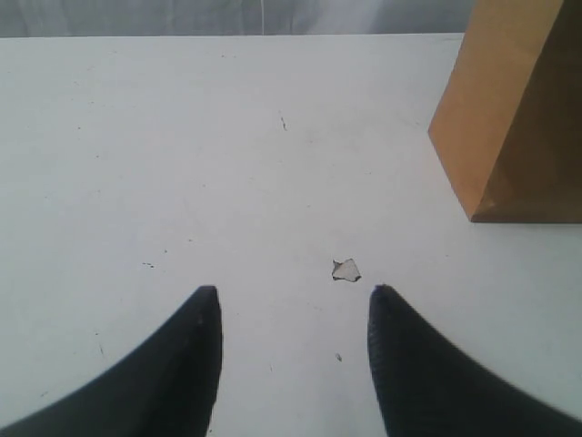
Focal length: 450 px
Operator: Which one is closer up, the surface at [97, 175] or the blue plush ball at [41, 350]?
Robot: No blue plush ball in this image
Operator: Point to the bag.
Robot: Can't see any bag
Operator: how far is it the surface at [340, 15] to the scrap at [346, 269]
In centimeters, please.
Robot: 52.1
